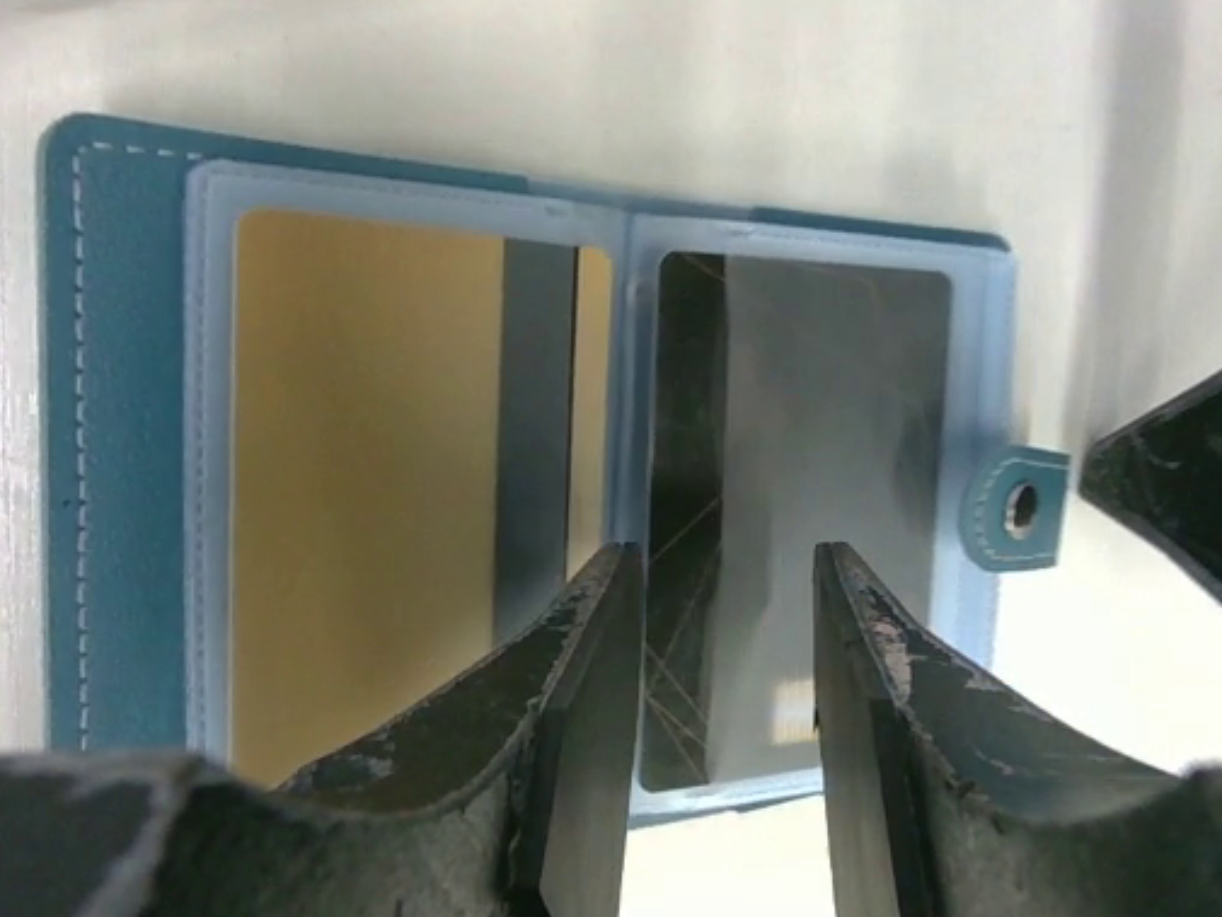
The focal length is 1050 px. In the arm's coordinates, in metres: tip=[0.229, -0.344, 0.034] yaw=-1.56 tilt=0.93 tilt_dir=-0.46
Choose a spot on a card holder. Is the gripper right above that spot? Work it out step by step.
Card holder: pixel (419, 373)
Spot straight below the gripper: (672, 547)
Offset right in the image ≈ -0.037 m
Offset up in the image ≈ 0.027 m
Image right, in the arm's axes = (cos(yaw), sin(yaw)) = (cos(-1.56), sin(-1.56)) = (0.011, -1.000)
Image up, in the arm's axes = (-sin(yaw), cos(yaw)) = (1.000, 0.011)
Move = offset right × image right + offset up × image up = -0.037 × (0.011, -1.000) + 0.027 × (1.000, 0.011) = (0.027, 0.037) m
New position = tip + move = (0.229, -0.344) + (0.027, 0.037) = (0.256, -0.307) m
Length of the move = √(0.027² + 0.037²) = 0.046 m
Lined up (within 0.02 m)? 0.046 ≥ 0.02, so no
